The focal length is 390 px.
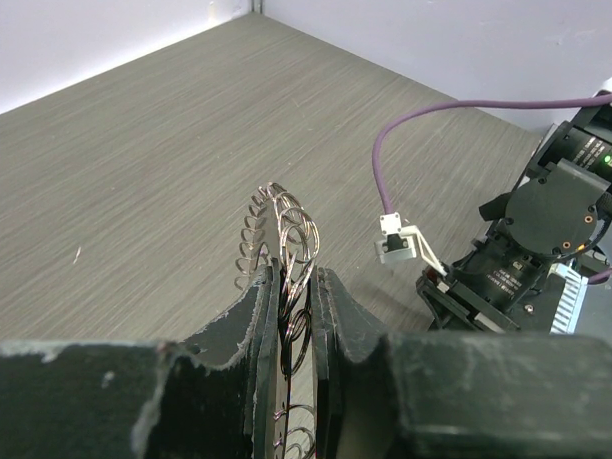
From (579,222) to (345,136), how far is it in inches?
16.97

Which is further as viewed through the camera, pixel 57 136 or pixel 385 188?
pixel 57 136

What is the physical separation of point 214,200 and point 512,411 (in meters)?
0.523

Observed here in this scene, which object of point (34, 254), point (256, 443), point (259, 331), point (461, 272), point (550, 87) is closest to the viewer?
point (256, 443)

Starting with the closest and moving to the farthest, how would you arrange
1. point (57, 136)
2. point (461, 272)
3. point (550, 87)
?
point (461, 272) < point (57, 136) < point (550, 87)

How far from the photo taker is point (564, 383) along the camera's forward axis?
33 millimetres

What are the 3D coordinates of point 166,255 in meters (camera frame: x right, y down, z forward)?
(-0.167, 0.031, 0.470)

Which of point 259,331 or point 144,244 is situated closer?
point 259,331

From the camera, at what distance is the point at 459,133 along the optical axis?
0.686 meters

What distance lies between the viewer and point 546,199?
27.7cm

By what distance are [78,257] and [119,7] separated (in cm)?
49.9

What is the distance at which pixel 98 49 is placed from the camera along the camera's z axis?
0.705m

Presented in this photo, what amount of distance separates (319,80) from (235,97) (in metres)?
0.172

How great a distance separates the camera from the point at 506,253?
1.085ft

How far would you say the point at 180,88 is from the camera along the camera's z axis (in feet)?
2.291

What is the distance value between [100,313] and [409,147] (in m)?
0.505

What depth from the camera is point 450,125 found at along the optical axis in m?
0.699

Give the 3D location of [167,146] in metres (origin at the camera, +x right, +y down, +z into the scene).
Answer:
(-0.211, -0.126, 0.594)

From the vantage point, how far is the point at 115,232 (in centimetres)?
48.4

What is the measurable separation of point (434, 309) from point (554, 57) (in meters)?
0.543

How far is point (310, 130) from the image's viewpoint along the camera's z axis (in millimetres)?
652

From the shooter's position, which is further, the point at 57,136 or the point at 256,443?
the point at 57,136

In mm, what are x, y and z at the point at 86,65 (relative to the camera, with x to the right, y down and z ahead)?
(-396, -296, 699)
